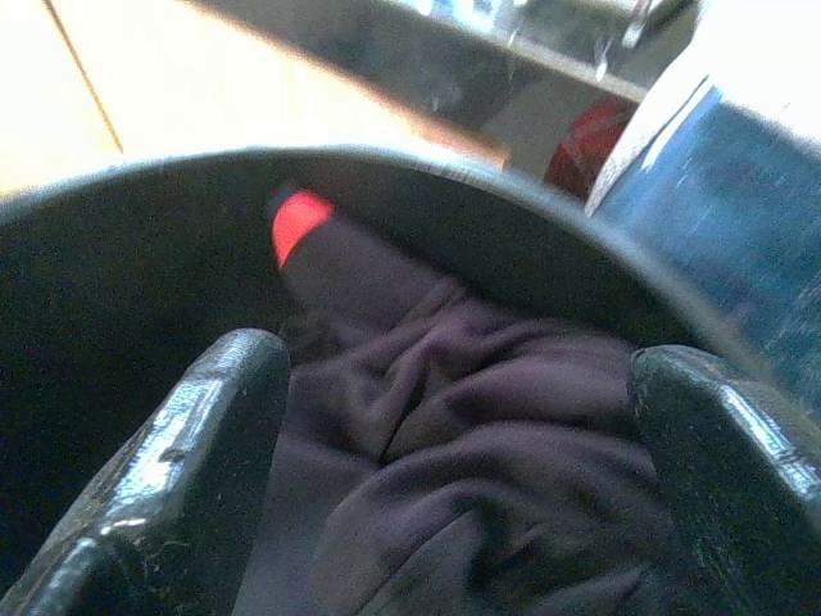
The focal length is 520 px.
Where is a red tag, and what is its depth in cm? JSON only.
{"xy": [299, 221], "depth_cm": 22.0}
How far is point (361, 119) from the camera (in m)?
0.60
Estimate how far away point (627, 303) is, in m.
0.17
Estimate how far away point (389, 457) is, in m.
0.16
